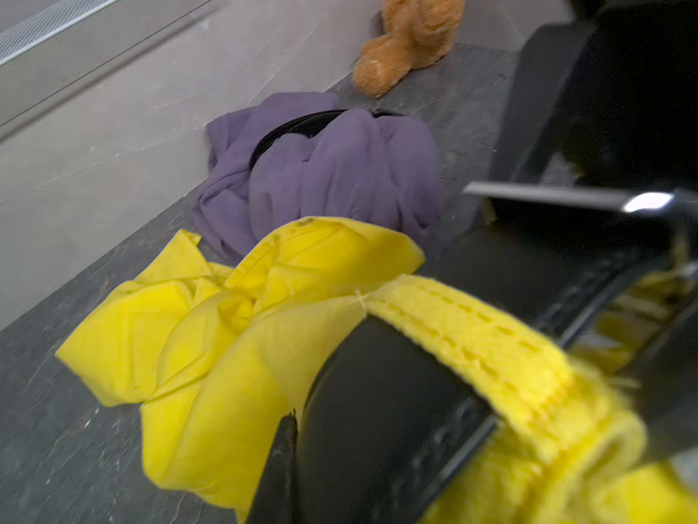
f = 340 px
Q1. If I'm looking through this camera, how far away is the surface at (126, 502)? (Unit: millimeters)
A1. 320 millimeters.

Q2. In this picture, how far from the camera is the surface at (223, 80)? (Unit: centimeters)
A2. 57.3 centimeters.

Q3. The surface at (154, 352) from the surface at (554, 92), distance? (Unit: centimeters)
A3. 40.2 centimeters.

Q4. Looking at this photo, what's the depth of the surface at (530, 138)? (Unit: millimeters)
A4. 100 millimeters.

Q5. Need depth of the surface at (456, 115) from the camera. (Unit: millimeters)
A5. 565 millimeters.

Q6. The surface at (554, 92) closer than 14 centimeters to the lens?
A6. Yes.

